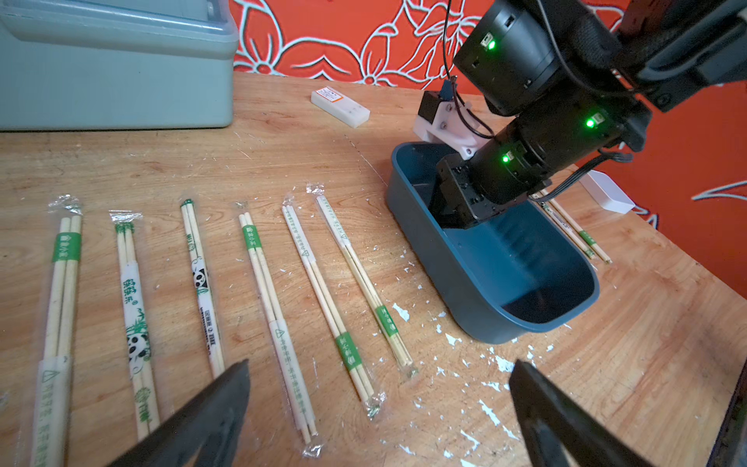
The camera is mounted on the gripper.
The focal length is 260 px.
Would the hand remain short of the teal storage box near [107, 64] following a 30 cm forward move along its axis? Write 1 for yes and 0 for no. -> 0
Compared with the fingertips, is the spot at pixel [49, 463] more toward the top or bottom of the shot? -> Bottom
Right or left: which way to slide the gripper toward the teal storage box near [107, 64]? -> Left
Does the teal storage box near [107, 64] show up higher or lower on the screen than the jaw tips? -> Higher
